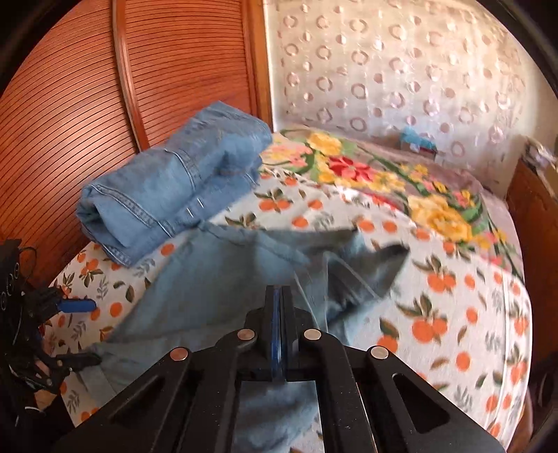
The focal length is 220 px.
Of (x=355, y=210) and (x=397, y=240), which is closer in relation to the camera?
(x=397, y=240)

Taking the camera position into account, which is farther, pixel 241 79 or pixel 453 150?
pixel 453 150

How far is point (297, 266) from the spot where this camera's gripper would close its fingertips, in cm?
8.3

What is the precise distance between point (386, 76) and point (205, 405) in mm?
1964

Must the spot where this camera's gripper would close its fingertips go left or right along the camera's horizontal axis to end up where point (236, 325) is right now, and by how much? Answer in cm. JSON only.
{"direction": "left", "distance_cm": 3.6}

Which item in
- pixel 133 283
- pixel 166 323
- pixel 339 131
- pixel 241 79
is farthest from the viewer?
pixel 339 131

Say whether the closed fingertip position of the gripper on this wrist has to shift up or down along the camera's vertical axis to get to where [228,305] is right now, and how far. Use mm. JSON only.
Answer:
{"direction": "down", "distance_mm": 25}

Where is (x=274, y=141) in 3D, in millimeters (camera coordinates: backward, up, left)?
(-1019, 486, 15)

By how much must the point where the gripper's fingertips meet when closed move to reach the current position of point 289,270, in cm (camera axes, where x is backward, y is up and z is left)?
(-7.7, 0.4, -1.0)

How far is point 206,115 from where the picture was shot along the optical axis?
30.9 centimetres

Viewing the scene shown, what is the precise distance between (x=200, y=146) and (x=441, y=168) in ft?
3.966

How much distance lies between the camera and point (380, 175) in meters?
0.839

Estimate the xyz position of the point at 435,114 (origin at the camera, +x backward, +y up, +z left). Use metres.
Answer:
(-1.160, 0.988, -1.264)

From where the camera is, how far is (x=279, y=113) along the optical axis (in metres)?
1.927

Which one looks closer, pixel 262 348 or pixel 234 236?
pixel 262 348

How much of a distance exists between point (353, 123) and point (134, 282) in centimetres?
195.0

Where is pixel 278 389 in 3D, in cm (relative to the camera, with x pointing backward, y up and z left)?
(-12.1, -10.4, -0.1)

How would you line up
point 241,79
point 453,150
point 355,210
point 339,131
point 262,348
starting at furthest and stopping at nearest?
1. point 339,131
2. point 453,150
3. point 241,79
4. point 355,210
5. point 262,348

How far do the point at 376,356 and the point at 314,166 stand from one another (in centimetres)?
89.1

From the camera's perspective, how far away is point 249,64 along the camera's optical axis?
0.865 metres

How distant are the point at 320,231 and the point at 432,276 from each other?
0.146 metres

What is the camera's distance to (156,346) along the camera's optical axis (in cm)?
15.6

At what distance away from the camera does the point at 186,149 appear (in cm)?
22.6

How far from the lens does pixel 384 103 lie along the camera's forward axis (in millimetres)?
1360

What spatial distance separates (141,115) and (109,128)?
133mm

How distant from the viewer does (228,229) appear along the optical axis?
26.5cm

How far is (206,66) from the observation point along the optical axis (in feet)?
2.279
